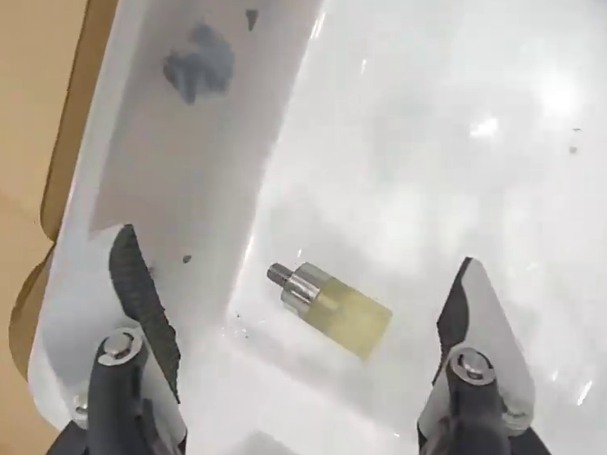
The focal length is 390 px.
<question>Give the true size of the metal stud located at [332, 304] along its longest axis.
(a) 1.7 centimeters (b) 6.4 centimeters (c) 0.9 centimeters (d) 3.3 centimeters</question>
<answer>(b) 6.4 centimeters</answer>
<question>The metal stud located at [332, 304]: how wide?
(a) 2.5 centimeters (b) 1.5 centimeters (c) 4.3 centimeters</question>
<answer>(a) 2.5 centimeters</answer>
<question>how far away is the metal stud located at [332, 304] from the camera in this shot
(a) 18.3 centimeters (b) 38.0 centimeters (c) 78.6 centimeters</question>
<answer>(a) 18.3 centimeters</answer>
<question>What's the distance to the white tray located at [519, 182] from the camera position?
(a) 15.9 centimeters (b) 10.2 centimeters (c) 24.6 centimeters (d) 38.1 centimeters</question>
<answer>(a) 15.9 centimeters</answer>
